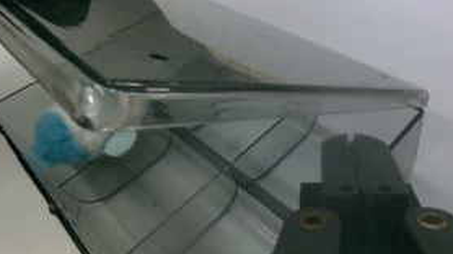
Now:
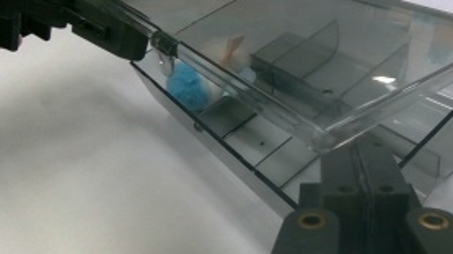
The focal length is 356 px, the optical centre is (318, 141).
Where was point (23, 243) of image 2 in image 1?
out of view
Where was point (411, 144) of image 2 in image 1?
hidden
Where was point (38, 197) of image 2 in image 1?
out of view
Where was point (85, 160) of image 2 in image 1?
out of view
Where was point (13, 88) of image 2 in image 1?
out of view
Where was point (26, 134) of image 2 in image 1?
out of view
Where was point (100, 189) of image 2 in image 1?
out of view
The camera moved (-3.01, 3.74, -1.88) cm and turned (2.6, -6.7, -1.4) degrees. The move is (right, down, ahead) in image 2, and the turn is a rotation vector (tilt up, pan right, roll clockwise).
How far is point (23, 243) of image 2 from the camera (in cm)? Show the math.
Match in image 1: out of view, so can't triangulate
Depth by eye: about 19.2 cm
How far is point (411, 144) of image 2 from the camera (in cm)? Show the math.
Match in image 1: hidden, so can't triangulate
Depth by eye: about 18.4 cm
